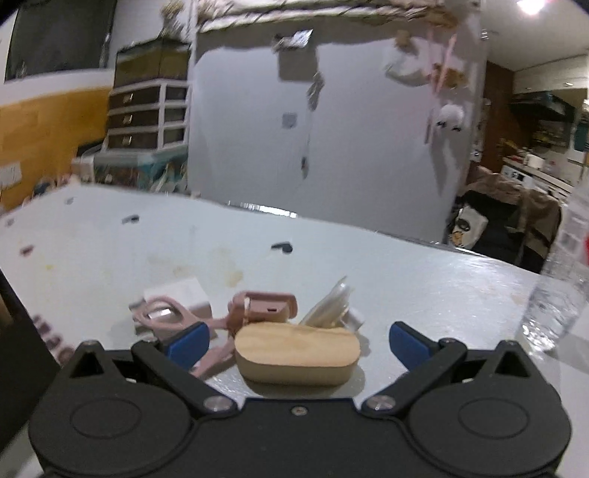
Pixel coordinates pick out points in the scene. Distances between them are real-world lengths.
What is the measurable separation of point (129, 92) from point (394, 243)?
111.5cm

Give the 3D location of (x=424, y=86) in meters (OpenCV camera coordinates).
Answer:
(0.436, -0.528, 0.766)

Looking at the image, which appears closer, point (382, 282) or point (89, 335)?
point (89, 335)

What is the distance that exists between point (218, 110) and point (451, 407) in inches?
47.04

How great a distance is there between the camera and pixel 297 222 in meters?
0.415

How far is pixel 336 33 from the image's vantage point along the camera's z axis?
30.64 inches

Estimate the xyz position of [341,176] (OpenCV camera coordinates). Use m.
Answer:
(0.170, -0.232, 0.997)

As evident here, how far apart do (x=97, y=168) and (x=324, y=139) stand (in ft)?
3.139

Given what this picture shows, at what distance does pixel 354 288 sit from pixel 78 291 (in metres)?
0.298

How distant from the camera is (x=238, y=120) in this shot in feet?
3.383

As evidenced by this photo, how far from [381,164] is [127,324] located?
3.042ft

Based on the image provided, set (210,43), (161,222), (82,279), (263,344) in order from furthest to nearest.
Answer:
(210,43) > (161,222) > (82,279) > (263,344)

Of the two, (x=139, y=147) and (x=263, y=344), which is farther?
(x=139, y=147)

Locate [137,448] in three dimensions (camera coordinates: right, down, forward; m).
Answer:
(-0.030, 0.039, 0.035)

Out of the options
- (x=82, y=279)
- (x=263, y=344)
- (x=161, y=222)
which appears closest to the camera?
(x=263, y=344)

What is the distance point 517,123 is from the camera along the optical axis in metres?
2.091

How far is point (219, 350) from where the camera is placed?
0.180m

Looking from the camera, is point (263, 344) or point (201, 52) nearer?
point (263, 344)

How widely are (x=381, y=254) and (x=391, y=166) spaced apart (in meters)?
0.682

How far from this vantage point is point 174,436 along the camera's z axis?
40 millimetres

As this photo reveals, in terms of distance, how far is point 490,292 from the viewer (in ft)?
0.924

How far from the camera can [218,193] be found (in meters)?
1.173

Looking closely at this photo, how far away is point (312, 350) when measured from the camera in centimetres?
17.1
